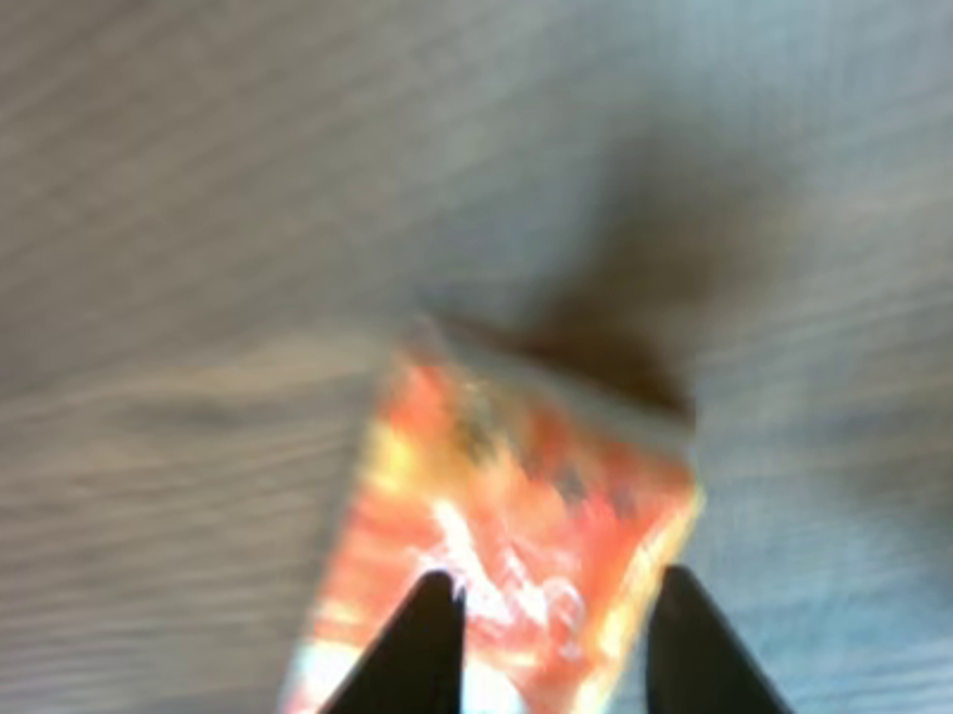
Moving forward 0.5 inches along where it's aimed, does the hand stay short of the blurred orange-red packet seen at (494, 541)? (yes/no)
yes
